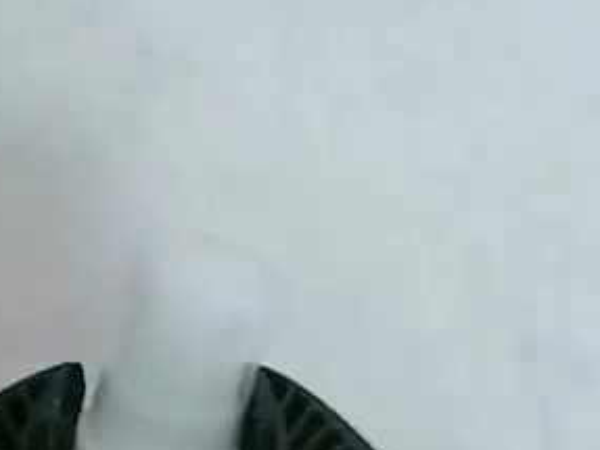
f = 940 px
Need to know the nearer one: the spot at pixel (44, 411) or the spot at pixel (515, 189). Tell me briefly. The spot at pixel (44, 411), it seems.
For this image, determine the depth of the spot at pixel (460, 323). Measure in millimeters. Tell me briefly. About 176 millimetres.
Between the spot at pixel (515, 189) and the spot at pixel (460, 323), how far is it in millimeters? Tell me briefly. About 26 millimetres, straight-line.
Estimate the camera's range to the spot at pixel (65, 32). Measure in millimeters. Answer in a sentence. I'd say 166 millimetres.
Distance, the spot at pixel (65, 201) to the spot at pixel (481, 61) in millimeters? Tell me briefly. 77 millimetres
I'd like the distance from the camera to the spot at pixel (402, 312). Measure in millimeters. Answer in a sentence. I'd say 175 millimetres.
